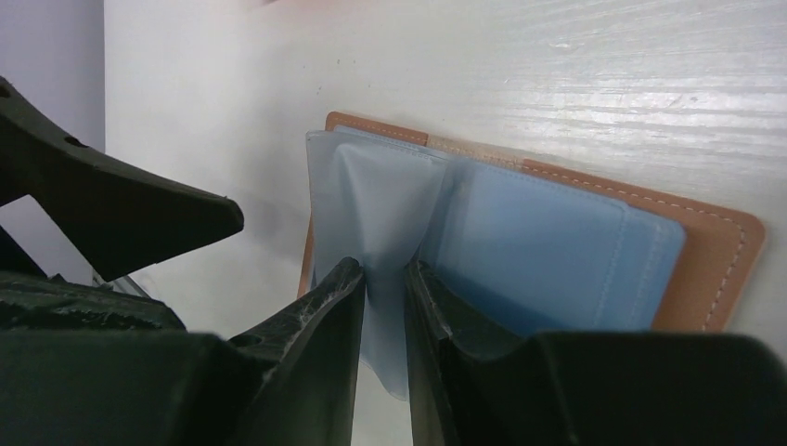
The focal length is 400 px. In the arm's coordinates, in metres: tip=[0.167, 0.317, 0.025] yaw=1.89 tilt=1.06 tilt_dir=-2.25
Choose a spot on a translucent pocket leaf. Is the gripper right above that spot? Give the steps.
Translucent pocket leaf: at (372, 204)
Going straight down, the gripper lands at: (389, 269)
Gap right in the image: about -0.007 m
Gap up in the image: about 0.024 m
Image right, in the arm's axes = (cos(yaw), sin(yaw)) = (cos(1.89), sin(1.89)) = (-0.314, 0.949)
Image up, in the arm's axes = (-sin(yaw), cos(yaw)) = (-0.949, -0.314)
Move = gap right * image right + gap up * image up = -0.007 * (-0.314, 0.949) + 0.024 * (-0.949, -0.314) = (-0.021, -0.014) m
Goal = tip + move = (0.167, 0.317) + (-0.021, -0.014) = (0.146, 0.303) m
Distance to move = sqrt((-0.021)^2 + (-0.014)^2) = 0.025 m
Lined up (within 0.02 m)? 0.025 >= 0.02, so no
